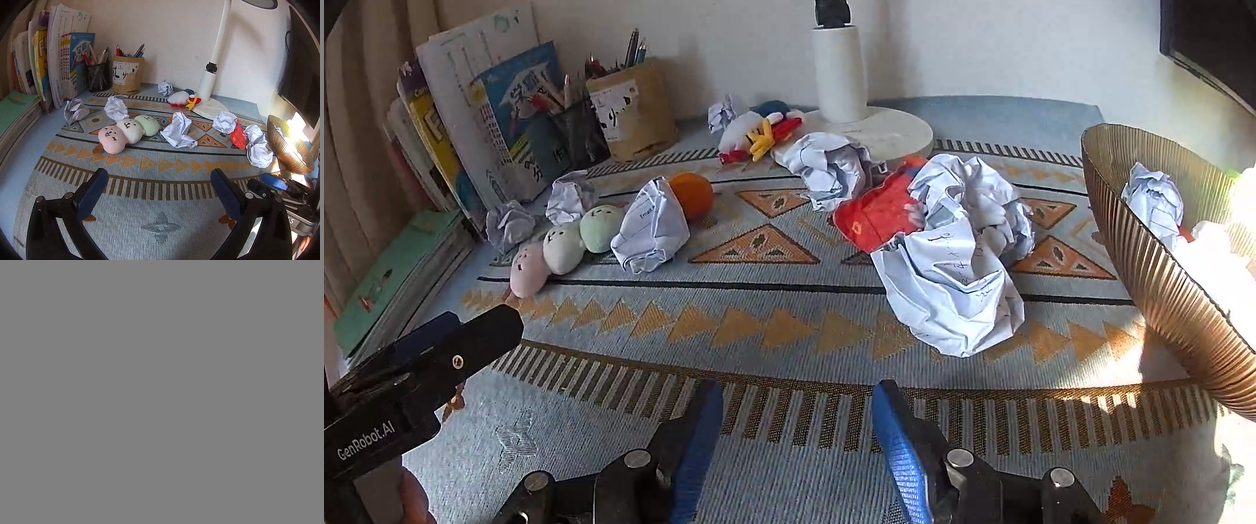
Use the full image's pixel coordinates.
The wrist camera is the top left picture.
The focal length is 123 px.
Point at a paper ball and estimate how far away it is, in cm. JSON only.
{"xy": [179, 132], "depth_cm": 22.5}
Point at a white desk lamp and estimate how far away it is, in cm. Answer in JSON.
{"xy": [210, 80], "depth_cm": 33.4}
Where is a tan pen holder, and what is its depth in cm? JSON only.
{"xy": [128, 75], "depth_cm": 31.8}
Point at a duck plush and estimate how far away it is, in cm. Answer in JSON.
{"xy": [183, 99], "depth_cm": 31.8}
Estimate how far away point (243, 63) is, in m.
0.345
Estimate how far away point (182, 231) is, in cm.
11.0
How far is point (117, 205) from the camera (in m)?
0.126
